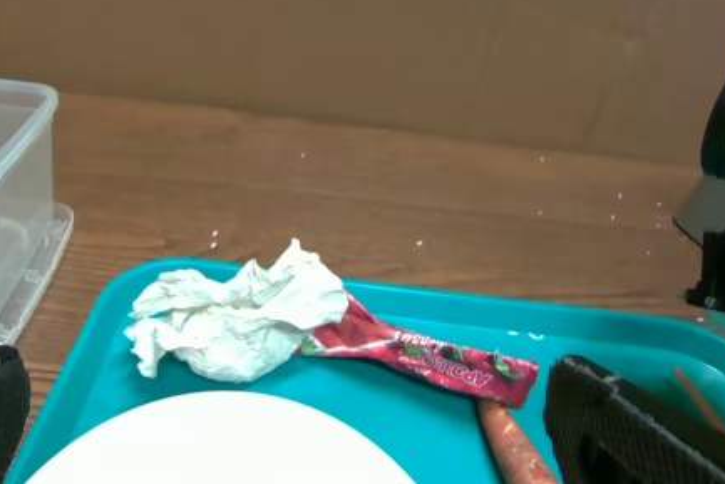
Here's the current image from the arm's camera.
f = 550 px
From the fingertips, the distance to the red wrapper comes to 22.4cm.
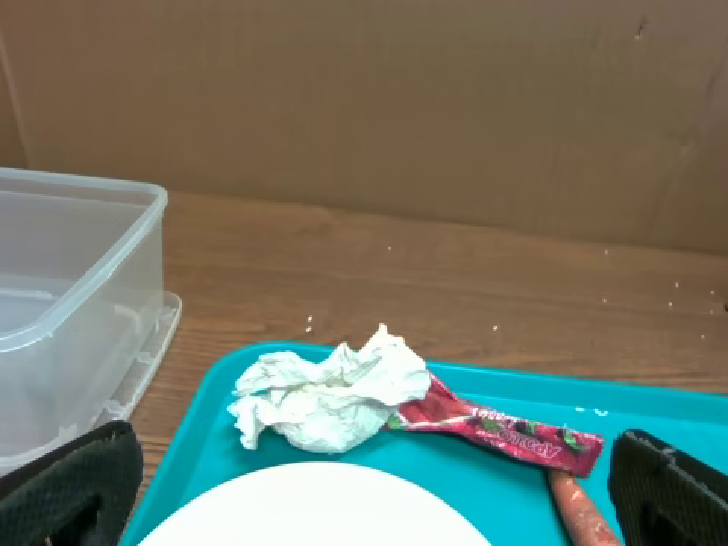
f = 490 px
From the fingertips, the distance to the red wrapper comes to 22.4cm.
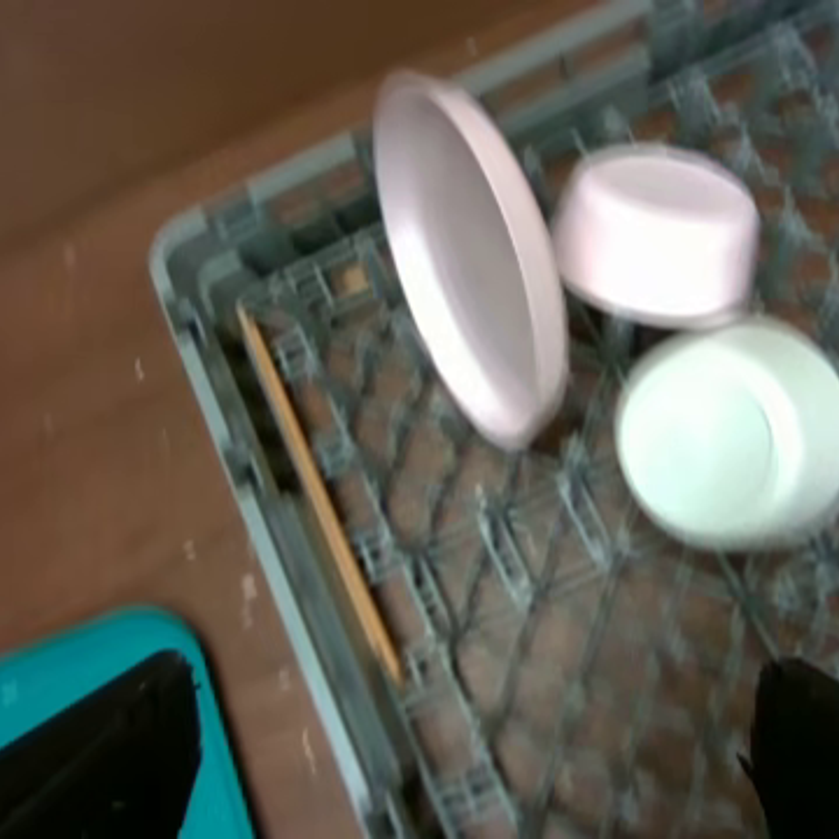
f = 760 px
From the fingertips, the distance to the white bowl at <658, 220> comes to 32.1cm.
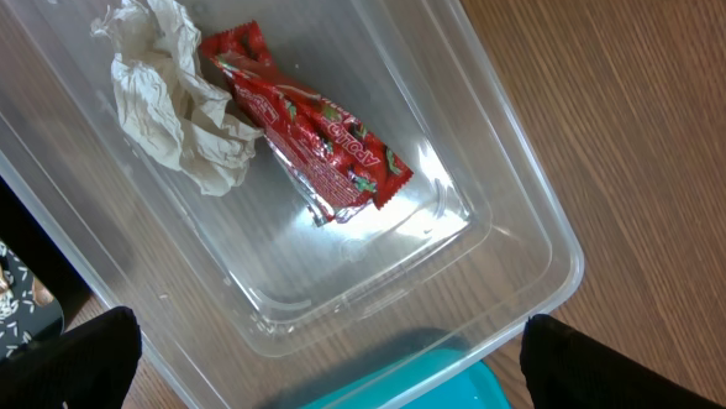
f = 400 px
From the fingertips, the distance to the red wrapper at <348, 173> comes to 13.6cm.
